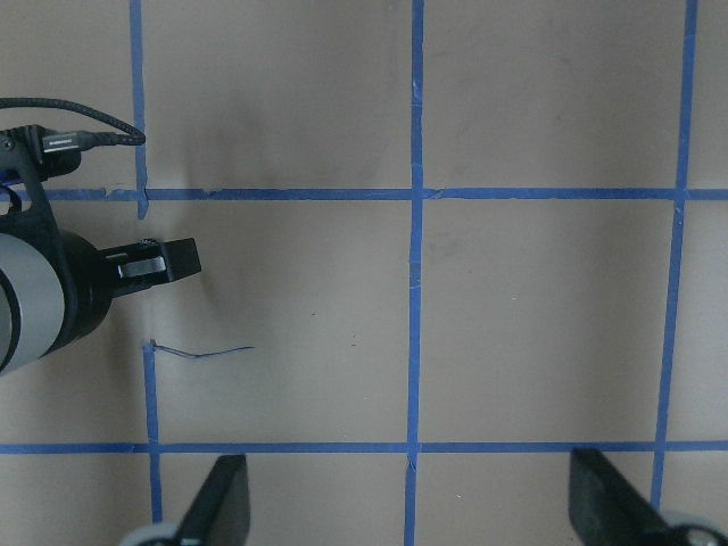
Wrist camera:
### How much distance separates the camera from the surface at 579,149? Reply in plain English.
It's roughly 47.1 cm from the lens.

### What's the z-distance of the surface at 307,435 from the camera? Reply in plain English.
Its depth is about 50.2 cm.

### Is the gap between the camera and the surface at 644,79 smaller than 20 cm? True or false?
false

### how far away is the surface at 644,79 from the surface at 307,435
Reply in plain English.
About 44.7 cm, straight-line.

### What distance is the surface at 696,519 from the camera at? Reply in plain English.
Looks like 51.7 cm.

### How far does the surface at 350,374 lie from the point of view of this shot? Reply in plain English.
About 49.5 cm from the camera.

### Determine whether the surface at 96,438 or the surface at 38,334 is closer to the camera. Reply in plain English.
the surface at 38,334

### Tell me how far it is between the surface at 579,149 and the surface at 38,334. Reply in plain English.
About 43.7 cm apart.

